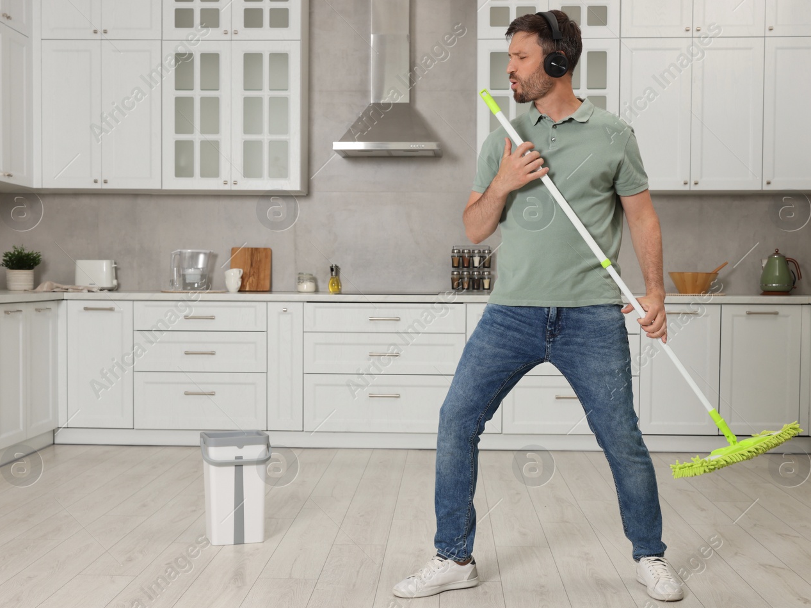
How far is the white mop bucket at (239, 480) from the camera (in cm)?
254.1
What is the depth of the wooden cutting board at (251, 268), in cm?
454.3
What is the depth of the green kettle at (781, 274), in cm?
425.8
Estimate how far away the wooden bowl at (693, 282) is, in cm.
422.3
